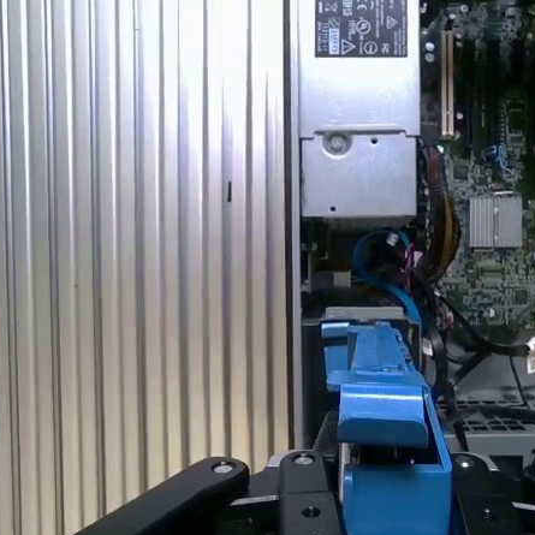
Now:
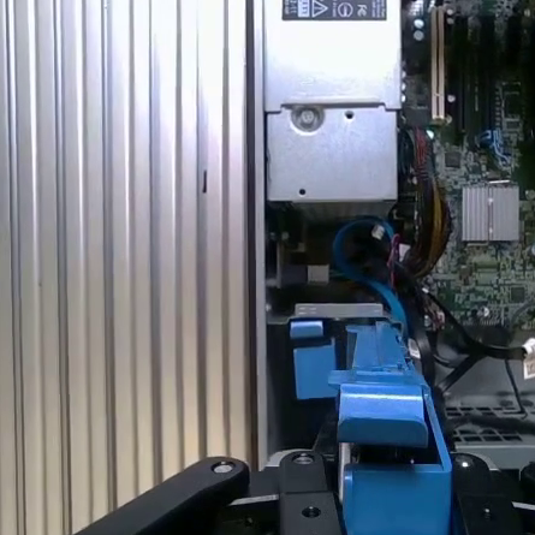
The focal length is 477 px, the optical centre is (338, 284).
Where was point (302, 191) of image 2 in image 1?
[332, 208]
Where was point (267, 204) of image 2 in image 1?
[301, 220]
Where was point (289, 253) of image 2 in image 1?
[317, 260]
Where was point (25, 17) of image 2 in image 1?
[63, 39]
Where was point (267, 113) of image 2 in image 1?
[302, 139]
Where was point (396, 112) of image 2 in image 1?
[415, 138]
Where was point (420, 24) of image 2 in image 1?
[431, 47]
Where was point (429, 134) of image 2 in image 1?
[440, 149]
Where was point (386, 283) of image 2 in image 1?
[402, 287]
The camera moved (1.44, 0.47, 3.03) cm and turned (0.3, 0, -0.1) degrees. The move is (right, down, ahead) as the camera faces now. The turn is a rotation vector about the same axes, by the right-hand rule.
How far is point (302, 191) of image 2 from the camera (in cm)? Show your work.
Match in image 1: (332, 208)
Lens distortion: small
Without the rotation = (332, 208) rotated by (-0.3, 0, 0.1) degrees = (332, 211)
Disparity in x = 332 − 302 = 30 px
Pixels from centre = 332 − 338 = -6 px
Depth = (focal length × move right − pixels from centre × move ahead) / disparity = (477 × 1.44 − (-6) × 3.03) / 30 = (686.88 − (-18.18)) / 30 = 705.06 / 30 = 23.5 cm
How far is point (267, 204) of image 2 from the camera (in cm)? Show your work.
Match in image 1: (301, 220)
Lens distortion: small
Without the rotation = (301, 220) rotated by (-0.3, 0, 0.1) degrees = (301, 222)
Disparity in x = 301 − 267 = 34 px
Pixels from centre = 301 − 338 = -37 px
Depth = (focal length × move right − pixels from centre × move ahead) / disparity = (477 × 1.44 − (-37) × 3.03) / 34 = (686.88 − (-112.11)) / 34 = 798.99 / 34 = 23.5 cm
